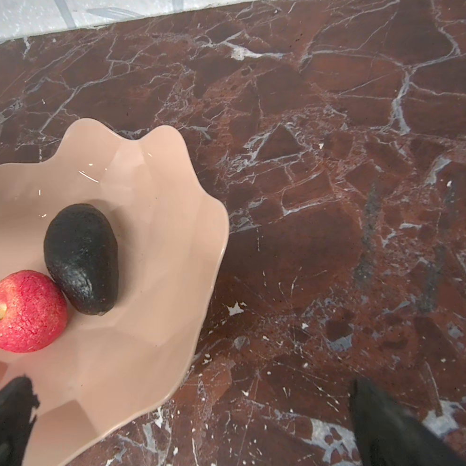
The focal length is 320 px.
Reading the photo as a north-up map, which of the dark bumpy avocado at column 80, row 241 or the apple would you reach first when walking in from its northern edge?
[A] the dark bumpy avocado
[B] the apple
A
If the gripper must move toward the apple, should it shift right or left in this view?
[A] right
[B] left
B
